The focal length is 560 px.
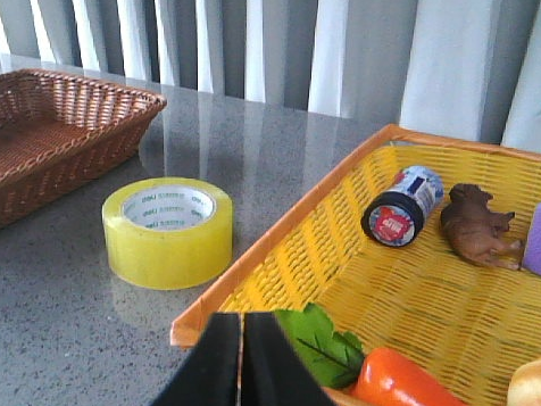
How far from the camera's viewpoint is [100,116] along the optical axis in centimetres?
71.5

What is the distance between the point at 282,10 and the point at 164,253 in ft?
1.72

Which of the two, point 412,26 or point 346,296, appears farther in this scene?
point 412,26

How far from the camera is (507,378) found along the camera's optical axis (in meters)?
0.38

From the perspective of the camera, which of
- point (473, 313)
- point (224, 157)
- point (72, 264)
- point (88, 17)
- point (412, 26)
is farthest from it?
point (88, 17)

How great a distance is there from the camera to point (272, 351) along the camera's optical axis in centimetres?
9.3

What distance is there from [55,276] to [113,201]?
0.263 feet

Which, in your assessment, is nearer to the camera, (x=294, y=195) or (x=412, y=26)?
(x=294, y=195)

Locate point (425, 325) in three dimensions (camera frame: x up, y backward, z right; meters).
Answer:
(-0.091, -0.423, 0.115)

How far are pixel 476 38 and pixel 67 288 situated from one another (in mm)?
565

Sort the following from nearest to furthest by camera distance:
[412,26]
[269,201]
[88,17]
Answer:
1. [269,201]
2. [412,26]
3. [88,17]

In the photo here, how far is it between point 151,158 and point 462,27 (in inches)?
16.46

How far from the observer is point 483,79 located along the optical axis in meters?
0.73

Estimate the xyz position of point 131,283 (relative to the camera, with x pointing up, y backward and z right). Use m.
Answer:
(-0.067, -0.460, -0.116)

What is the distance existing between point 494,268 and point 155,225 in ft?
0.98

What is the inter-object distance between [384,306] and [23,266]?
0.30 meters

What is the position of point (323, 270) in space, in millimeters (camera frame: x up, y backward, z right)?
(-53, -446, 42)

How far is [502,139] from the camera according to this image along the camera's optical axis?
0.76 metres

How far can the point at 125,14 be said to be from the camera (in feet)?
3.08

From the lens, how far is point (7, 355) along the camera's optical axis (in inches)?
15.04

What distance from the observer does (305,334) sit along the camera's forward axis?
32.8 cm

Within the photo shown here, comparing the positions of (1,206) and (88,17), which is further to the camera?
(88,17)

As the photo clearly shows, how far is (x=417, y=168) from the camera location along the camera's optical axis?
536 mm
